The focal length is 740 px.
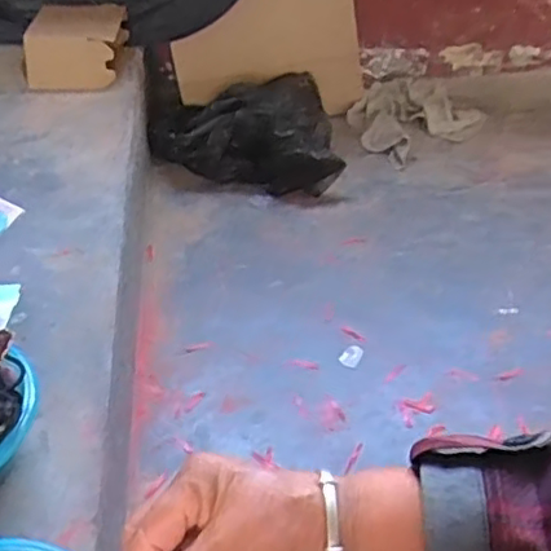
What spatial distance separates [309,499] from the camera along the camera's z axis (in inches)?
14.37

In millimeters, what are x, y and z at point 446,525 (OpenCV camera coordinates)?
(80, 117, 360)

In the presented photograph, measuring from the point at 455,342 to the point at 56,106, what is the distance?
89.0 centimetres

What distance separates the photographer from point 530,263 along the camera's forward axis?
4.398ft

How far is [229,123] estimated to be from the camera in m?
1.525

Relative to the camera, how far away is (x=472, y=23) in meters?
1.835

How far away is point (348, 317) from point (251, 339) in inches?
6.57

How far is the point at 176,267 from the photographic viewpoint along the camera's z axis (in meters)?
1.368

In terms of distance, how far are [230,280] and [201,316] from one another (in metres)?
0.109

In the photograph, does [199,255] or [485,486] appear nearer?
[485,486]

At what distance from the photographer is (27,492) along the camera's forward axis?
76.4 centimetres

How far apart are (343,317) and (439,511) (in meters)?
0.897

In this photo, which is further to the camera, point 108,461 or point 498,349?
point 498,349

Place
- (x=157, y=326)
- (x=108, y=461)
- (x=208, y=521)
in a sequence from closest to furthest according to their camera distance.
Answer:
(x=208, y=521), (x=108, y=461), (x=157, y=326)

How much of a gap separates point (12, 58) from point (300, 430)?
41.80 inches

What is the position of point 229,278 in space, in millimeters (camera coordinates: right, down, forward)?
(-84, 5, 1345)

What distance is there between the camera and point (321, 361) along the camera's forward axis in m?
1.188

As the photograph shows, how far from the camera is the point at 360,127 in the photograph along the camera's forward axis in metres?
1.739

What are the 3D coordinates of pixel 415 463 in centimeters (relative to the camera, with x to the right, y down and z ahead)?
(7.0, 9.4, 38.5)

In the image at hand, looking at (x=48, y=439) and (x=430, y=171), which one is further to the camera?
(x=430, y=171)

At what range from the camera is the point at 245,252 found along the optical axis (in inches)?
55.64

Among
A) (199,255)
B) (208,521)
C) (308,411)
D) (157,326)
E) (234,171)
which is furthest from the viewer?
(234,171)

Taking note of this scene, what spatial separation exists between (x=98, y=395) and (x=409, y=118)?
1.195 m
